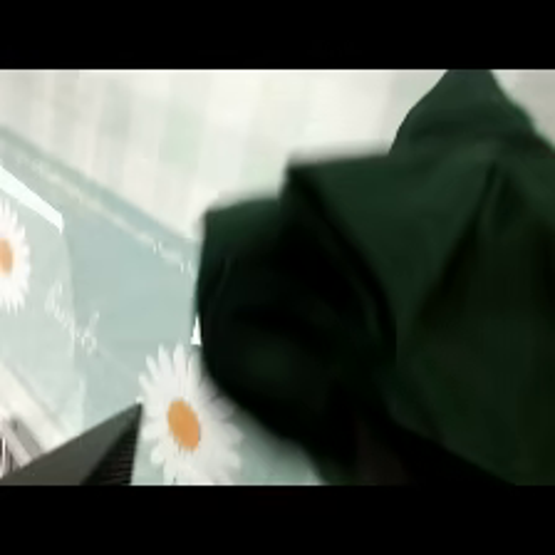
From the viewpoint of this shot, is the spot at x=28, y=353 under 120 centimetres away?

Yes.

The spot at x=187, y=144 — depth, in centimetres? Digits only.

35.8

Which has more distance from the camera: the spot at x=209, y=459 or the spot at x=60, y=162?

spot at x=60, y=162

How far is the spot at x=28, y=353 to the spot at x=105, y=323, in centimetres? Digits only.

19.1

